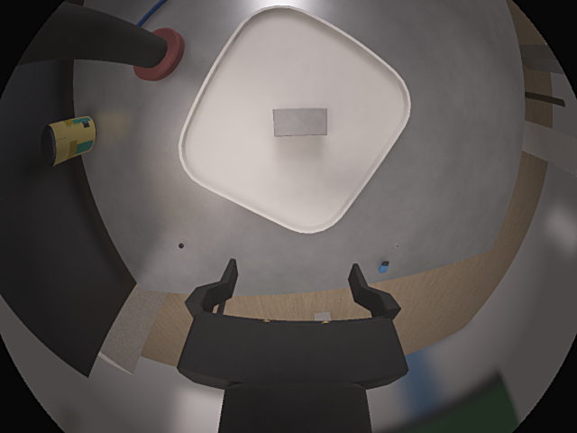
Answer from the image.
The distance from the camera to point (x=325, y=33) is 181 mm.
The distance from the camera to the block @ (x=299, y=122) is 218 mm.
The distance from the camera to point (x=269, y=20) is 168 mm.
The distance from the camera to the tray @ (x=293, y=76) is 214 mm.
The distance from the camera to the plug @ (x=383, y=267) is 375 mm.
The distance from the camera to point (x=392, y=105) is 231 mm.
